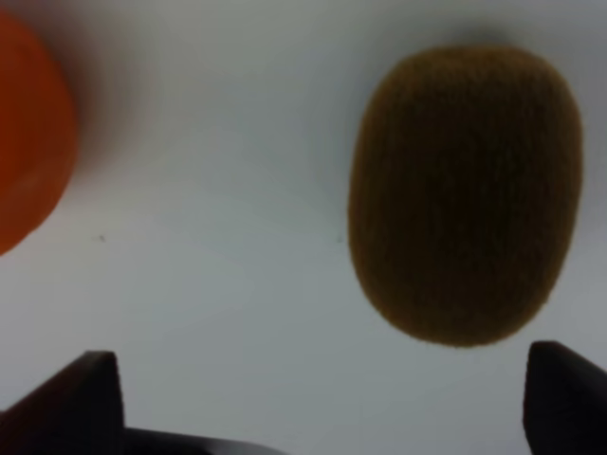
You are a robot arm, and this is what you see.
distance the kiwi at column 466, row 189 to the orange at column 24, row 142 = 10 cm
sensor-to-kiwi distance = 13 cm
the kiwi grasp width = 6 cm
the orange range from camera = 14 cm
